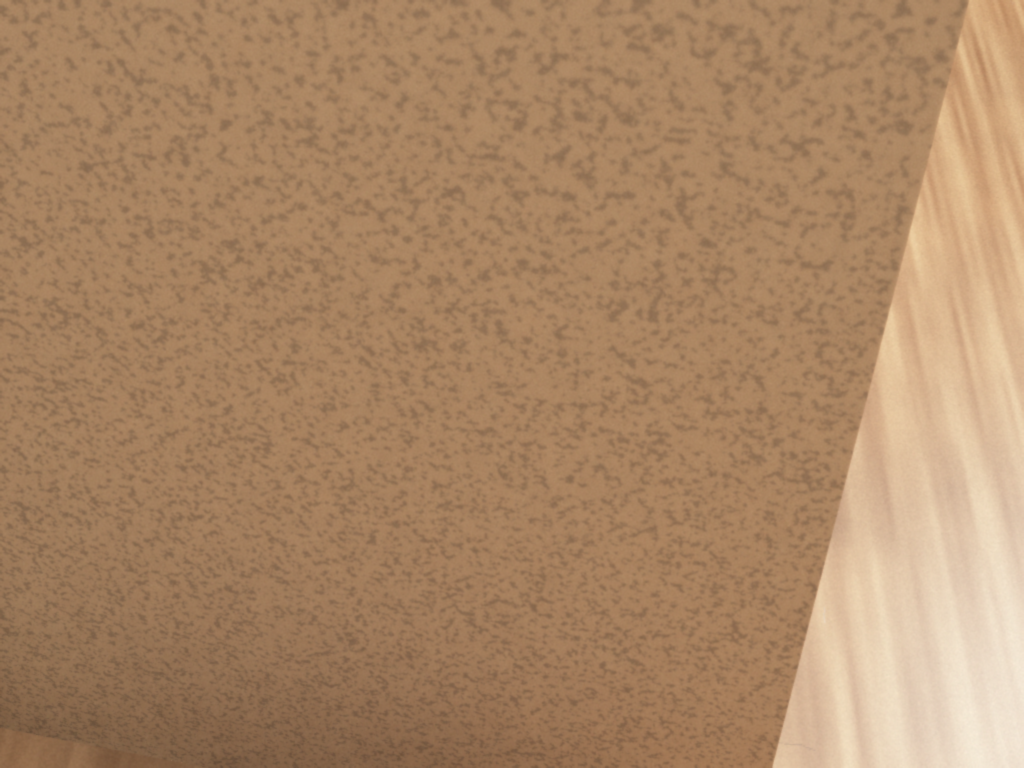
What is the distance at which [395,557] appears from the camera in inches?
9.69

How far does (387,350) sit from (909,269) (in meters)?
0.256

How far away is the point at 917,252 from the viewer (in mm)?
429

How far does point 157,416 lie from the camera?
9.05 inches

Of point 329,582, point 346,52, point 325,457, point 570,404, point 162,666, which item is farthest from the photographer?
point 162,666

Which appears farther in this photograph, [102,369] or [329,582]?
[329,582]

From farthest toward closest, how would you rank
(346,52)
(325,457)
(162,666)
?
(162,666) > (325,457) > (346,52)

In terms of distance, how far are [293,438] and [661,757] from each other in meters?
0.102

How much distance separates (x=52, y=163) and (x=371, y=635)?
0.111m

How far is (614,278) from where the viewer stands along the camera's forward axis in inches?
7.37

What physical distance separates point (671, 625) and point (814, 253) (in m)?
0.088

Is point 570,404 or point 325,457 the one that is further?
point 325,457

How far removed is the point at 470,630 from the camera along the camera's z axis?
0.259 metres

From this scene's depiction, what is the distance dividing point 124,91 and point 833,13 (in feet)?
0.280

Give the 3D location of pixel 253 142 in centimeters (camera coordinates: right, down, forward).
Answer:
(-3.2, -3.0, 18.2)

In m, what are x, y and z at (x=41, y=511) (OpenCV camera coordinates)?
(-0.082, 0.022, 0.258)

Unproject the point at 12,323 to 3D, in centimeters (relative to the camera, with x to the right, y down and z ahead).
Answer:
(-7.4, -0.9, 22.0)

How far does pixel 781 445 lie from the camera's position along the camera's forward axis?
205mm

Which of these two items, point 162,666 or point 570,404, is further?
point 162,666

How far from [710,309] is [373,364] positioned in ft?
0.166

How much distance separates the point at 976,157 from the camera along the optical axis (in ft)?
1.497

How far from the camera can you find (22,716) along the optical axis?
325 mm

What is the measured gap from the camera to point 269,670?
285 millimetres
